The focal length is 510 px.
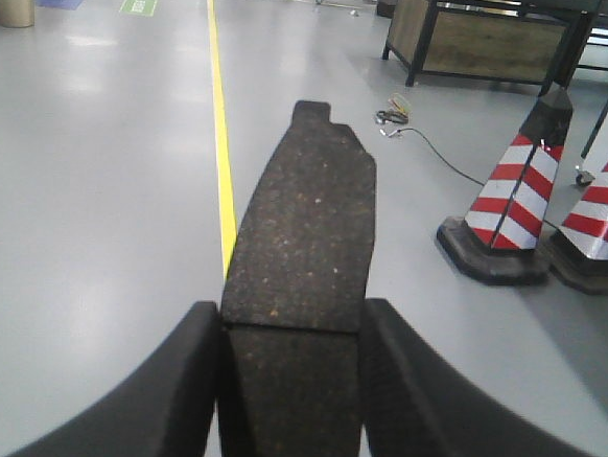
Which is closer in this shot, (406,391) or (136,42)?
(406,391)

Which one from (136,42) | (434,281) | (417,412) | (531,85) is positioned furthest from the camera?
(531,85)

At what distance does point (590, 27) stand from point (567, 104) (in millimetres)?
2515

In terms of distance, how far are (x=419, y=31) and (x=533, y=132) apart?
2.031 m

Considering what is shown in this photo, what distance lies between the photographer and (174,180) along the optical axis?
207.9cm

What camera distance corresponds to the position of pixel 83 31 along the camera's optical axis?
3523mm

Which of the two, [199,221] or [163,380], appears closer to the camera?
[163,380]

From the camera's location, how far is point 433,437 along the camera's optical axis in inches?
3.04

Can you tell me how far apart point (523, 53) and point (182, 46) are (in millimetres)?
2395

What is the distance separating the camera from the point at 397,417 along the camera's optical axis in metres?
0.094

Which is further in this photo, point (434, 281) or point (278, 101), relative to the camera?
point (278, 101)

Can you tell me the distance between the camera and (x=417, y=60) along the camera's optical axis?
3.518 meters

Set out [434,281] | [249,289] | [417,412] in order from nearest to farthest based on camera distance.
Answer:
1. [417,412]
2. [249,289]
3. [434,281]

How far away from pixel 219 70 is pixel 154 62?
16.23 inches

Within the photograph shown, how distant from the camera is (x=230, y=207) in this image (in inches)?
78.13

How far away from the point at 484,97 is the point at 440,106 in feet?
1.605

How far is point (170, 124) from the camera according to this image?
8.221 feet

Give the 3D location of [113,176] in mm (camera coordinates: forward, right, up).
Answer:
(2038, -762, 209)

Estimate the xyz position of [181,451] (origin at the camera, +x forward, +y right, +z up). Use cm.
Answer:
(8.2, -1.9, -3.4)

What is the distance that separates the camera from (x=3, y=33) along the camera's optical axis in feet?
10.673

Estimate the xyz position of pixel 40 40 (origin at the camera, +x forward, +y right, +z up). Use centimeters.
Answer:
(325.3, -169.9, 121.2)

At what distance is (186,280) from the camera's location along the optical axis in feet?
5.259

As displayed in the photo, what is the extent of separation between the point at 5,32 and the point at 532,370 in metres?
3.553
